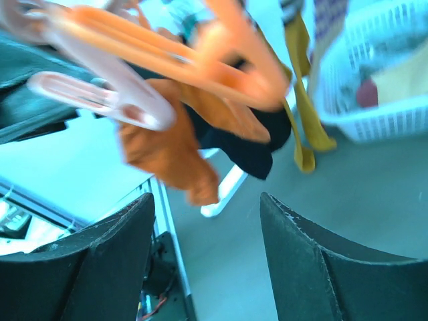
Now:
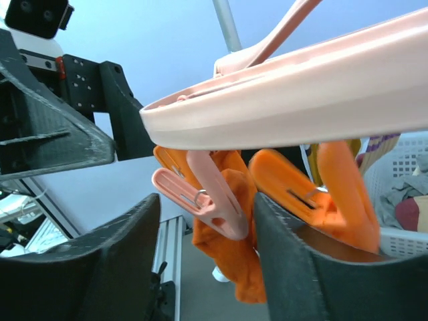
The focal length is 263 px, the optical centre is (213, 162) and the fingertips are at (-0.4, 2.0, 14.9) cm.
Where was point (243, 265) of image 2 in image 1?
[186, 171]
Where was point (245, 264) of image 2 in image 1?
[188, 169]
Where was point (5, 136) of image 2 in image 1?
out of view
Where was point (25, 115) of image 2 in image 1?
out of view
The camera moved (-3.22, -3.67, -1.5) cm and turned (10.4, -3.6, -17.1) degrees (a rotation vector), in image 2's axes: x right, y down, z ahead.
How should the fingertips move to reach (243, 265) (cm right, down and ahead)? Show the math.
Match in image 1: (186, 171)
Lens distortion: small
Without the rotation = (186, 171) rotated by (-10.4, 3.6, 17.1) degrees = (193, 213)
Disparity in y = 213 − 265 = -52 px
Pixels from centre = 213 − 162 = 51 px
Depth = (focal length × move down − pixels from centre × move ahead) ÷ disparity = (263 × (-3.67) − 51 × (-1.5)) ÷ (-52) = (-965.21 − (-76.5)) ÷ (-52) = -888.71 ÷ (-52) = 17.1 cm
Right of the camera = (x − centre x) × depth ÷ focal length = (243 − 213) × 17.1 ÷ 263 = 2.0 cm
Down from the camera = (y − centre y) × depth ÷ focal length = (265 − 162) × 17.1 ÷ 263 = 6.7 cm
From the fingertips = (right, down, depth) − fingertips = (2.0, 6.7, 17.1) − (-0.4, 2.0, 14.9) = (2.4, 4.7, 2.2) cm
Between the fingers? no
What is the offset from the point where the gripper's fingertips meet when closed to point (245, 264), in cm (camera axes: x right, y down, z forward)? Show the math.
Match in image 1: (188, 169)
Lens distortion: small
Without the rotation = (188, 169) rotated by (-10.4, 3.6, 17.1) degrees = (196, 211)
Disparity in y = 211 − 264 = -53 px
Pixels from centre = 211 − 162 = 49 px
Depth = (focal length × move down − pixels from centre × move ahead) ÷ disparity = (263 × (-3.67) − 49 × (-1.5)) ÷ (-53) = (-965.21 − (-73.5)) ÷ (-53) = -891.71 ÷ (-53) = 16.8 cm
Right of the camera = (x − centre x) × depth ÷ focal length = (245 − 213) × 16.8 ÷ 263 = 2.0 cm
Down from the camera = (y − centre y) × depth ÷ focal length = (264 − 162) × 16.8 ÷ 263 = 6.5 cm
From the fingertips = (right, down, depth) − fingertips = (2.0, 6.5, 16.8) − (-0.4, 2.0, 14.9) = (2.4, 4.5, 1.9) cm
Between the fingers? no
